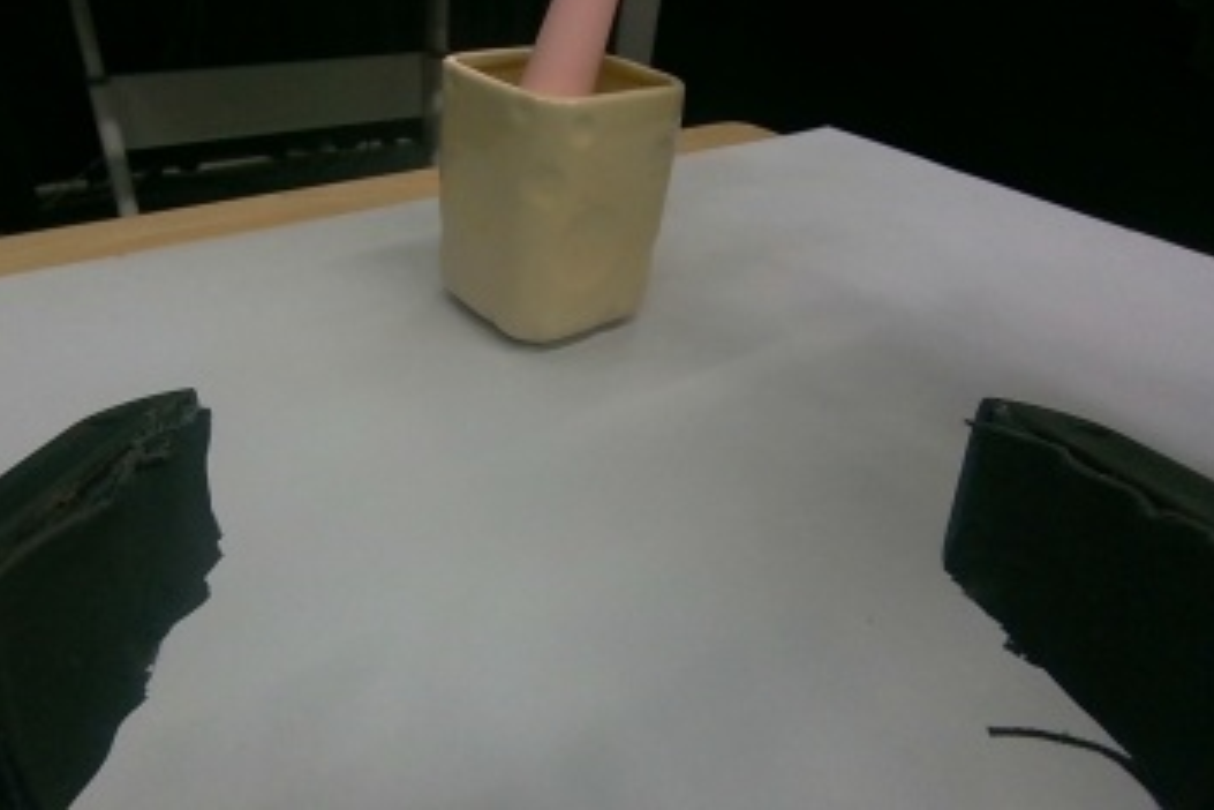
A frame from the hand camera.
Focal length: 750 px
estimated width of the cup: 9.8 centimetres
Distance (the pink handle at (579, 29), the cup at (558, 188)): 6.8 centimetres
